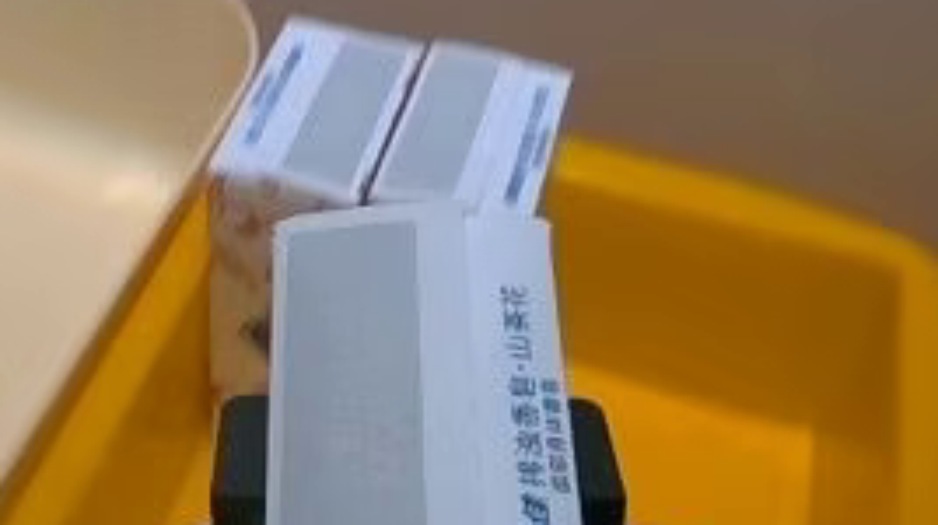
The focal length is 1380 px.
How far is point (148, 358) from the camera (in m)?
0.300
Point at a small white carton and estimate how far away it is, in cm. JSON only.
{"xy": [309, 134], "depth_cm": 31.0}
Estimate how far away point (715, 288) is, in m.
0.364
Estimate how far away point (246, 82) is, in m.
0.362
